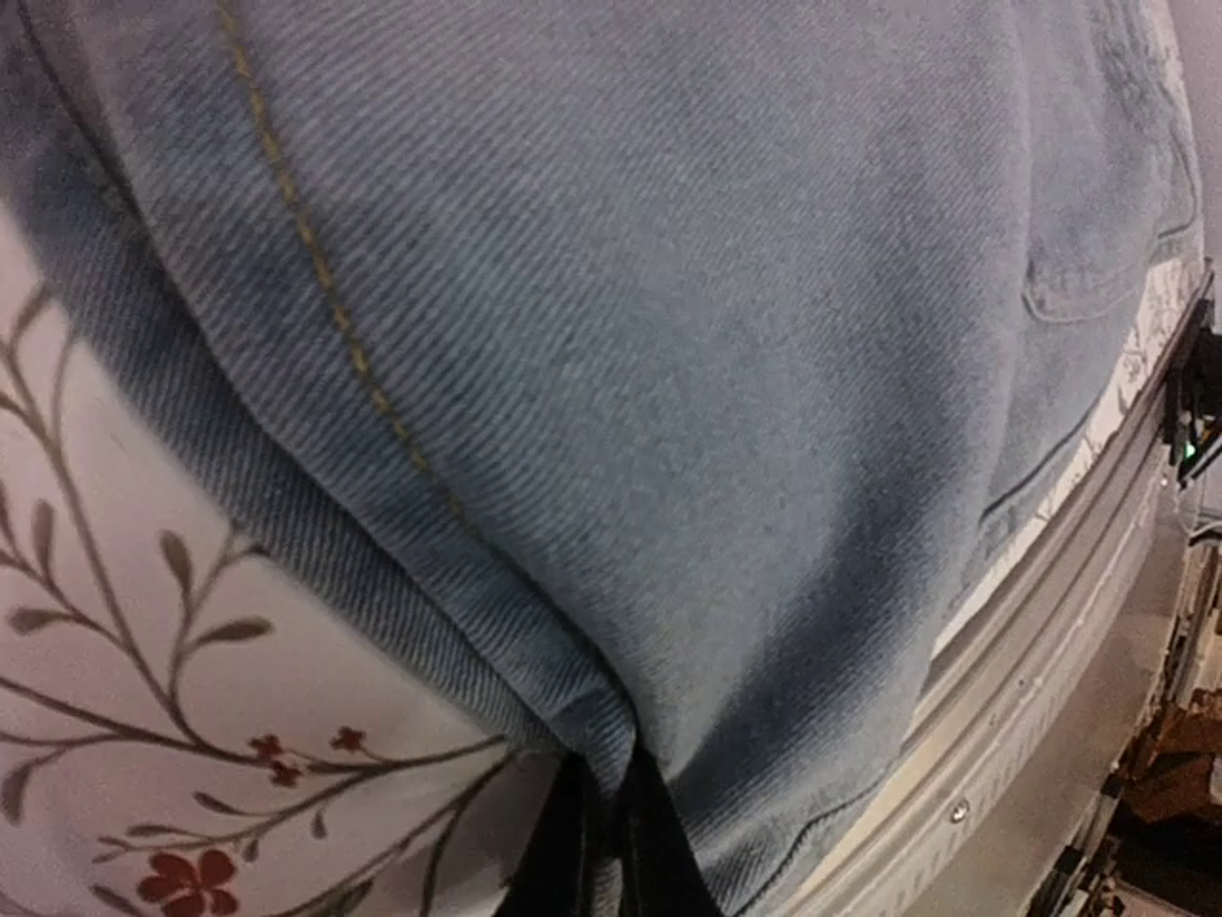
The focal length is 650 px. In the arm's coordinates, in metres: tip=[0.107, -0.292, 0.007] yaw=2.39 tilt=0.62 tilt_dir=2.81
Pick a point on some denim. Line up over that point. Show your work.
Denim: pixel (638, 348)
Going straight down, the gripper lands at: (591, 764)
Offset right in the picture: about 0.006 m
Offset up in the picture: about 0.065 m
Picture right, in the arm's axes = (cos(yaw), sin(yaw)) = (cos(2.39), sin(2.39)) = (-0.731, 0.683)
Picture up, in the arm's axes = (-sin(yaw), cos(yaw)) = (-0.683, -0.731)
Move = offset right * picture right + offset up * picture up = 0.006 * (-0.731, 0.683) + 0.065 * (-0.683, -0.731) = (-0.049, -0.043) m
New position = tip + move = (0.107, -0.292) + (-0.049, -0.043) = (0.058, -0.335) m
Distance to move = sqrt((-0.049)^2 + (-0.043)^2) = 0.065 m
Lined up already (within 0.02 m)? 0.065 >= 0.02, so no
